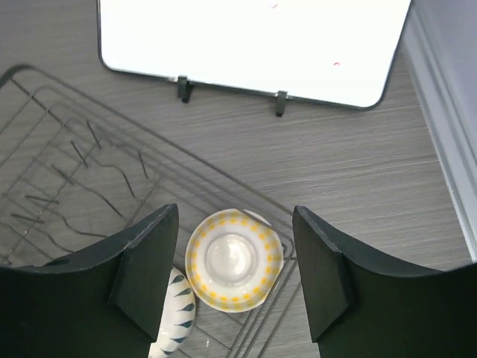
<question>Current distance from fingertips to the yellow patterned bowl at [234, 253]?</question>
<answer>It's 17 centimeters.</answer>
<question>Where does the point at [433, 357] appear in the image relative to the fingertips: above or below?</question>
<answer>In the image, the point at [433, 357] is below the fingertips.</answer>
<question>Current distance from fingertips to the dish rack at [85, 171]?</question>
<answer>It's 35 centimeters.</answer>
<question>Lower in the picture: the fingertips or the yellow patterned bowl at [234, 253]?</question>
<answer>The yellow patterned bowl at [234, 253] is lower in the picture.</answer>
